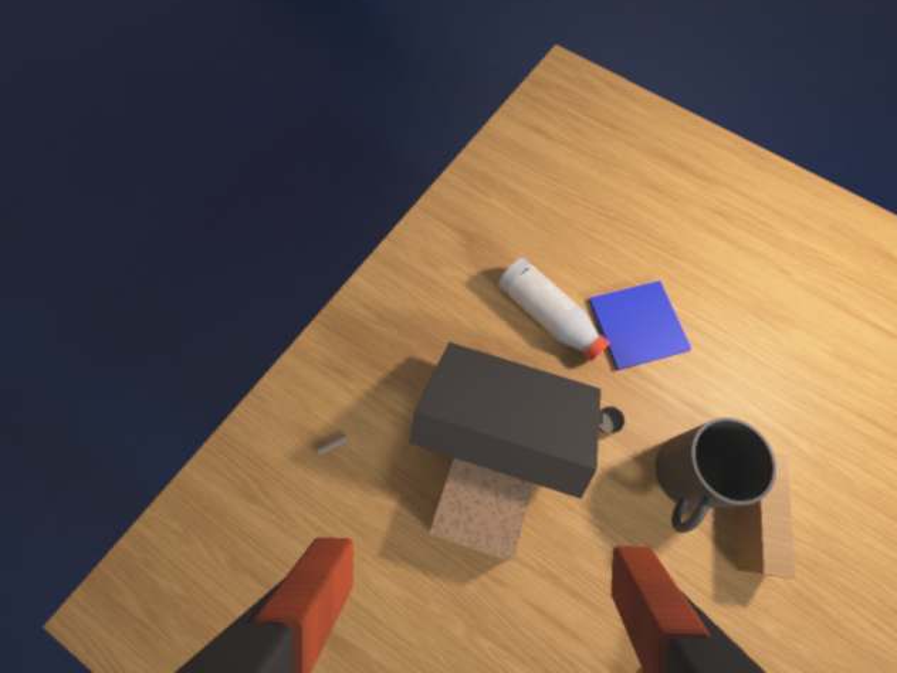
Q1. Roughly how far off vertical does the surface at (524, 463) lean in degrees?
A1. 32°

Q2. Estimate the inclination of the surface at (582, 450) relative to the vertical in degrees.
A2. 58°

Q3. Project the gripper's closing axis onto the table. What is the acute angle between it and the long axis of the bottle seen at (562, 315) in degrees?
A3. 43°

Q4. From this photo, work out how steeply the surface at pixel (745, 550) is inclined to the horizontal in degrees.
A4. 90°

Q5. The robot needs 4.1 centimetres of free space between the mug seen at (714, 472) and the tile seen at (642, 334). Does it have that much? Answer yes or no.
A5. Yes

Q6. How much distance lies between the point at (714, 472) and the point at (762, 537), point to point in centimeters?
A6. 8.2 centimetres

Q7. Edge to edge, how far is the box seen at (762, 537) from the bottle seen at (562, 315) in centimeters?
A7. 18.7 centimetres

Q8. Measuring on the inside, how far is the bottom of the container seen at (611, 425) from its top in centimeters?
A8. 1.3 centimetres

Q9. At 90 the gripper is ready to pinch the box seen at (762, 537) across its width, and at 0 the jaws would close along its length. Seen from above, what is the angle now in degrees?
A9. 82°

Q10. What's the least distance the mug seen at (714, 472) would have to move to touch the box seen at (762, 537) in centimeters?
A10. 0.9 centimetres

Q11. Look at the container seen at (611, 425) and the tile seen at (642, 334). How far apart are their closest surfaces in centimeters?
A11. 4.9 centimetres

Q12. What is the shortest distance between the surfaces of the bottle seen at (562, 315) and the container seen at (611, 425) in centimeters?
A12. 5.3 centimetres

